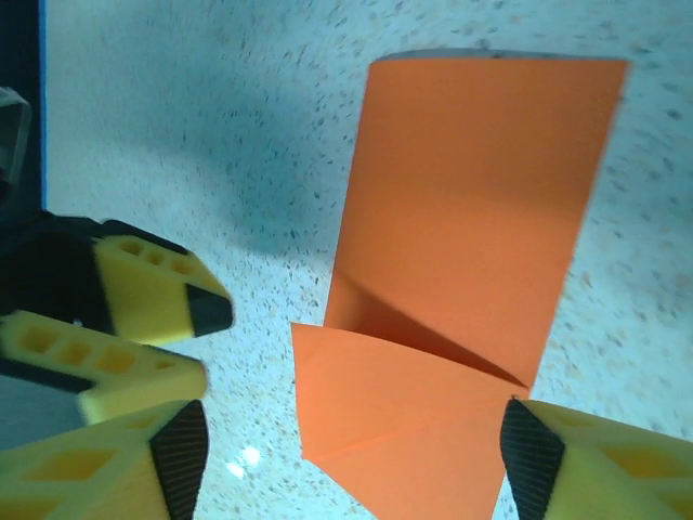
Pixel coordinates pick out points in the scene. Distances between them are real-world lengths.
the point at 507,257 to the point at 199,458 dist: 11.3 centimetres
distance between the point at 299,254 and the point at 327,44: 10.2 centimetres
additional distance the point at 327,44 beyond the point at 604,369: 7.1 centimetres
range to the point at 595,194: 12.7 centimetres
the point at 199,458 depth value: 9.0 centimetres
